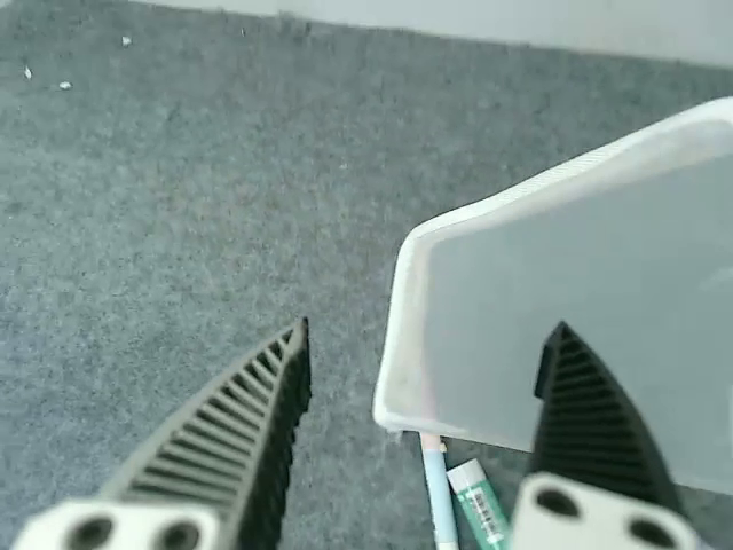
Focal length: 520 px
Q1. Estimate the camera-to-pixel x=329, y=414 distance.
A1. About 0.325 m.

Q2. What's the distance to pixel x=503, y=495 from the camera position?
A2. Depth: 0.300 m.

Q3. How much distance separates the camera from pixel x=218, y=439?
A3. The depth is 0.092 m.

